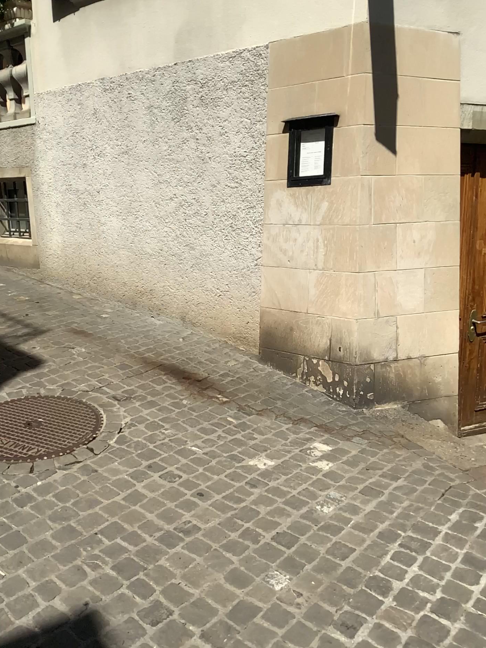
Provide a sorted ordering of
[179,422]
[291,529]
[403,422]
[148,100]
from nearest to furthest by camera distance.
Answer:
[291,529], [179,422], [403,422], [148,100]

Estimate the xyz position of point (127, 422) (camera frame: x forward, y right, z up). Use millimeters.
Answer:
(3091, -642, -548)

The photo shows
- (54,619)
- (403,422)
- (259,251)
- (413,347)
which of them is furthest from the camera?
(259,251)

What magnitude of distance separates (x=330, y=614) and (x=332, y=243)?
2375 millimetres

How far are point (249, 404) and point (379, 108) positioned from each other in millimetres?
2003

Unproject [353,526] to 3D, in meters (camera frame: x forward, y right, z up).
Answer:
(2.28, 0.45, -0.83)

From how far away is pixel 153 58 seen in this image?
14.5 ft

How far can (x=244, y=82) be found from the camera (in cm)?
392

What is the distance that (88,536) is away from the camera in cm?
215

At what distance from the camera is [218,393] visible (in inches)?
141

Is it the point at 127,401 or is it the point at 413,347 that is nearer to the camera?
the point at 127,401

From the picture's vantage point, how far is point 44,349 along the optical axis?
161 inches

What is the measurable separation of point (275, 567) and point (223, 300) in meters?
2.64

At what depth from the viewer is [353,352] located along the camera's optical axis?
368 centimetres

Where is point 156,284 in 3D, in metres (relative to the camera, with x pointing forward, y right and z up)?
(4.82, -0.75, 0.34)

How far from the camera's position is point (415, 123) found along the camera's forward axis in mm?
3561

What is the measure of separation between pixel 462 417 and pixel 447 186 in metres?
1.68

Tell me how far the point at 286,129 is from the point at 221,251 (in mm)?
1069

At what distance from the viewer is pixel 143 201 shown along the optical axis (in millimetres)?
4737

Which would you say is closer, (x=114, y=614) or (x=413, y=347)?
(x=114, y=614)

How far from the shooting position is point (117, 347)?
4.19 metres

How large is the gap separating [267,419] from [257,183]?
5.69 ft
